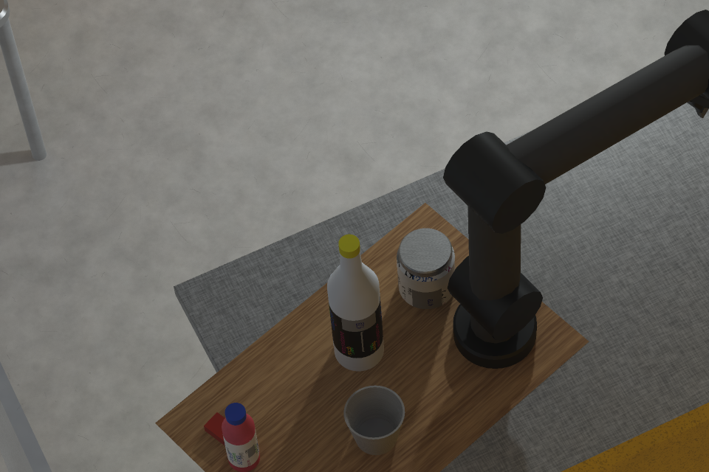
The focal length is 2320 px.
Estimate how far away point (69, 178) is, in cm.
449.3
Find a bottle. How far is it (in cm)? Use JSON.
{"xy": [355, 310], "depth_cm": 336.1}
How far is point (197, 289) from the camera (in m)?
3.606
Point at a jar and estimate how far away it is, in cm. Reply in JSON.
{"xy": [425, 268], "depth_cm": 348.1}
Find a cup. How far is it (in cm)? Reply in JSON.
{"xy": [374, 418], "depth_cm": 346.2}
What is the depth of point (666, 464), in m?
2.838
